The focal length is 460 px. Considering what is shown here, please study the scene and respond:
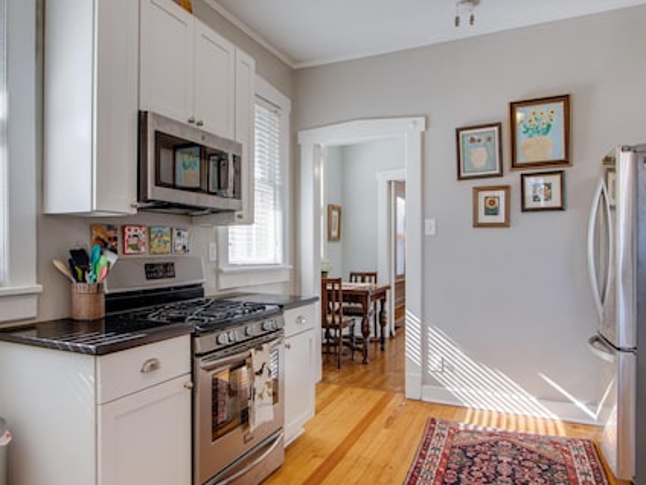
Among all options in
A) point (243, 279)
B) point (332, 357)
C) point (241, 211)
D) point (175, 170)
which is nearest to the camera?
point (175, 170)

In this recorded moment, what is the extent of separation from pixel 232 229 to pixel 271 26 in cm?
151

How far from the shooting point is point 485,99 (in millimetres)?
3446

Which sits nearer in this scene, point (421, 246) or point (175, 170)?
point (175, 170)

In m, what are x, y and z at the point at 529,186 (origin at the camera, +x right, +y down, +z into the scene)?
(1.44, -0.39, 3.28)

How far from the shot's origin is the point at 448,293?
353 cm

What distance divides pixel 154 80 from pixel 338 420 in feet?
7.90

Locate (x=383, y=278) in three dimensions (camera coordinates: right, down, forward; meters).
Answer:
(0.82, 0.50, 6.38)

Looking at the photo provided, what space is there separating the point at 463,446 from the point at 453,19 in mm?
2809

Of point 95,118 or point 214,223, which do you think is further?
point 214,223

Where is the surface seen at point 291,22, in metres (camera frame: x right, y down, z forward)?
(-0.23, -1.57, 3.30)

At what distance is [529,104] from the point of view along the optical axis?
3.28m

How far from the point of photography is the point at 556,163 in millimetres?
3200

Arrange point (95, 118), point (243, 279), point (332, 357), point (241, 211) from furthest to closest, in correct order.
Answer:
point (332, 357)
point (243, 279)
point (241, 211)
point (95, 118)

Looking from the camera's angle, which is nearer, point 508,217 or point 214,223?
point 214,223

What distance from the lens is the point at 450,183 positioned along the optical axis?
11.6 feet

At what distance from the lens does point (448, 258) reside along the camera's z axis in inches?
139

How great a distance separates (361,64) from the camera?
12.7ft

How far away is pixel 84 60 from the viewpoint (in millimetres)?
1815

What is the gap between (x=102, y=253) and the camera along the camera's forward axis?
2021 mm

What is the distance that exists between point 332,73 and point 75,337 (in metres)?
3.13

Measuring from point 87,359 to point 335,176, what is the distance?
548 centimetres

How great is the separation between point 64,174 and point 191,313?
0.81 metres
